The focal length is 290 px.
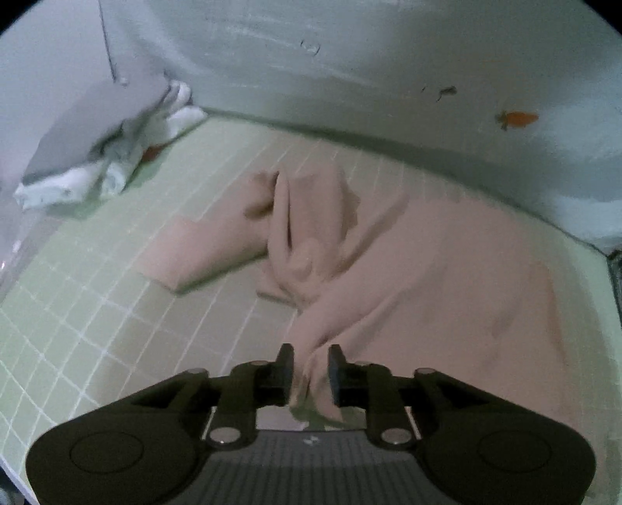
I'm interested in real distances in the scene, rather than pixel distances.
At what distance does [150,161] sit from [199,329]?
323 millimetres

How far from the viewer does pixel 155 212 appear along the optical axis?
0.319 metres

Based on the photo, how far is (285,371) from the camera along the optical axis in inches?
3.99

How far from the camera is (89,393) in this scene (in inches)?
7.19

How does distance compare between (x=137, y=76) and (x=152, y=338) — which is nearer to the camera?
(x=152, y=338)

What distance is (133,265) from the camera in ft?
0.882

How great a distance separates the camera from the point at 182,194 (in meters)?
0.345

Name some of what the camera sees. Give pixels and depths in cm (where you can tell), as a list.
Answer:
- pale wall (350, 58): 32.3 cm
- pink garment (447, 272)
- green checked sheet (89, 311): 22.8 cm

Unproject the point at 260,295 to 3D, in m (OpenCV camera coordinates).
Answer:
(-0.052, 0.014, 0.270)

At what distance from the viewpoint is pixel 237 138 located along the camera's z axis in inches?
17.59

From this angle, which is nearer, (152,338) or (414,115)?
(152,338)

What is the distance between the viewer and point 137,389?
197 millimetres

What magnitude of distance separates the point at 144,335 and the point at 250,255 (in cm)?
13.4

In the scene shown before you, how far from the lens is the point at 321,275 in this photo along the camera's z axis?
0.266m

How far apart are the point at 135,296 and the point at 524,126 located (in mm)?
566

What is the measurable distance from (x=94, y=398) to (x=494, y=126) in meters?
0.599

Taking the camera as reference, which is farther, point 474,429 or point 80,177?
point 80,177

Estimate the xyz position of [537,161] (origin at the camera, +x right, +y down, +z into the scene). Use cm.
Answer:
(38.4, -20.6, 36.0)
